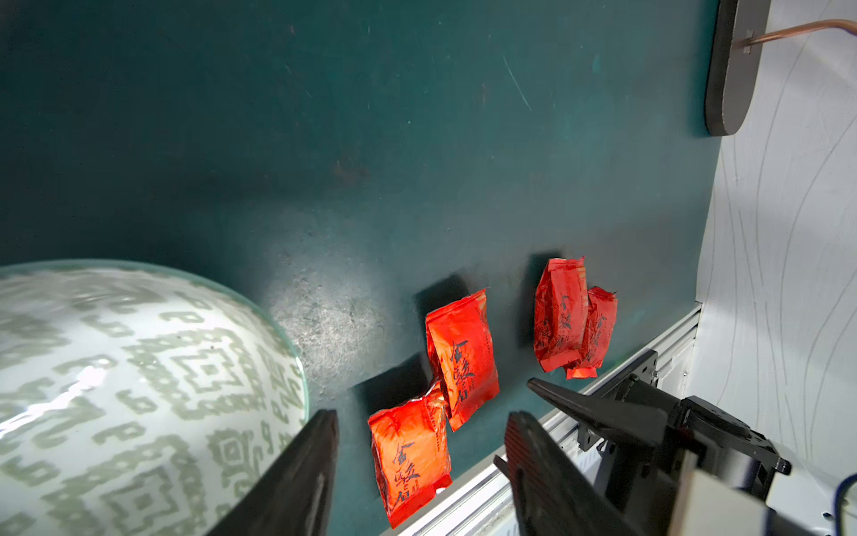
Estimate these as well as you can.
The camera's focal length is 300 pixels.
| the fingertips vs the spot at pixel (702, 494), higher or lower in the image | higher |
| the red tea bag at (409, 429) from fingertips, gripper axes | left: 1.0 centimetres / down: 9.1 centimetres / forward: 6.5 centimetres |
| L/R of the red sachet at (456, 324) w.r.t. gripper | right |
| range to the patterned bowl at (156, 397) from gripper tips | 12.0 centimetres |
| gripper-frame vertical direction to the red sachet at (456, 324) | down |
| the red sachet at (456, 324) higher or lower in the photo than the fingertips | higher |
